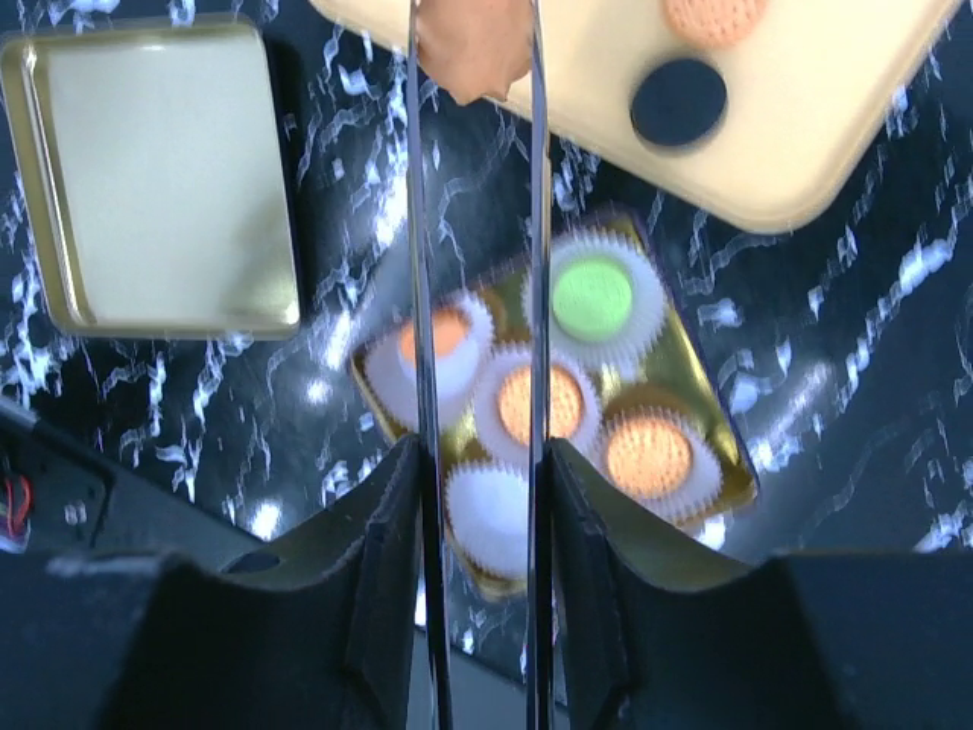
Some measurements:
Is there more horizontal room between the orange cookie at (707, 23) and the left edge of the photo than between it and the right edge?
yes
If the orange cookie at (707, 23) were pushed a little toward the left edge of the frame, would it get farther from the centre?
no
